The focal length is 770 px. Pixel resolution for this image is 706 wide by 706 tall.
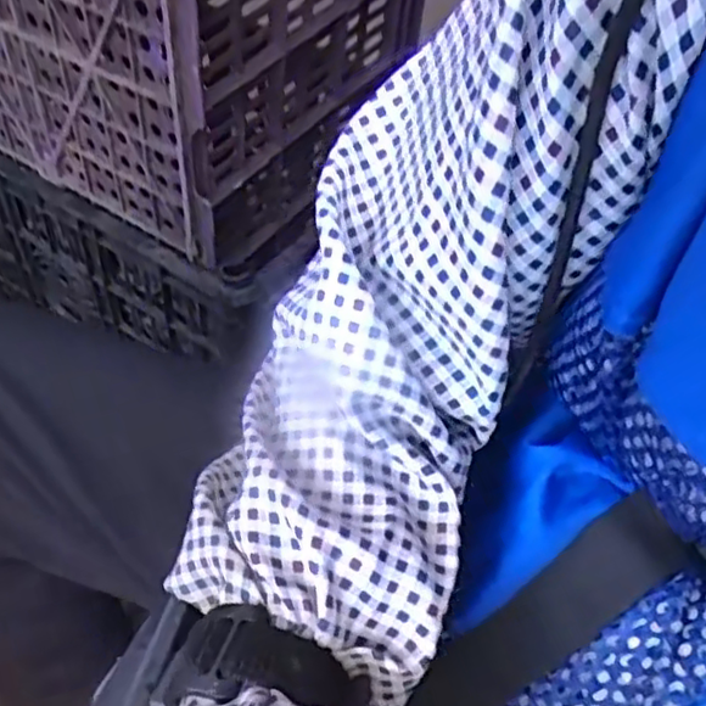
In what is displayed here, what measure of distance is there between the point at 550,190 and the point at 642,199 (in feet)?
0.095

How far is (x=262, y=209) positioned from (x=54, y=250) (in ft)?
0.737

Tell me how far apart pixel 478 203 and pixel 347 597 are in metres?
0.137

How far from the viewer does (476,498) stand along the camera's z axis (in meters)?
0.313

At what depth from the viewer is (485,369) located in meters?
0.277

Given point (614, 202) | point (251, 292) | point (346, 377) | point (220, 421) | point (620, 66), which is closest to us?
point (620, 66)

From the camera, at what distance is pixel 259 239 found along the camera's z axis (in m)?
0.680

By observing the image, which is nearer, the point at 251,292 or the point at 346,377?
the point at 346,377

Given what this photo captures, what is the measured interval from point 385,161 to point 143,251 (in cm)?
35.2

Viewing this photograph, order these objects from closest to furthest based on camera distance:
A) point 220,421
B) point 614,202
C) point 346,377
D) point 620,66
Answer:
1. point 620,66
2. point 614,202
3. point 346,377
4. point 220,421

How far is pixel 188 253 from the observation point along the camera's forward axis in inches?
23.91

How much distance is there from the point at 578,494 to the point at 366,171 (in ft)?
0.512

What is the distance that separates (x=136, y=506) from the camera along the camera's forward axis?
390 mm

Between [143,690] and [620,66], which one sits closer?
[620,66]

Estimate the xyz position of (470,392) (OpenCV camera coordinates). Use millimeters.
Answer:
(42, 16, 290)

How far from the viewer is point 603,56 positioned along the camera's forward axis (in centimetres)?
22.2

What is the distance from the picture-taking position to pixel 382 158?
0.326 meters

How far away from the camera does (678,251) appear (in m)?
0.207

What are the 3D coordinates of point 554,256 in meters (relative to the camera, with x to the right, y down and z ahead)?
(0.066, -0.032, 0.270)

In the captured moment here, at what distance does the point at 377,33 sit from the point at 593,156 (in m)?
0.506

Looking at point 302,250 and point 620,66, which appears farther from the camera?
point 302,250

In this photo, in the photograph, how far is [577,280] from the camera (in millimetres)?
287

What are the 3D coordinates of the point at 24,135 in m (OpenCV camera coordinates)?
(-0.282, -0.184, 0.636)
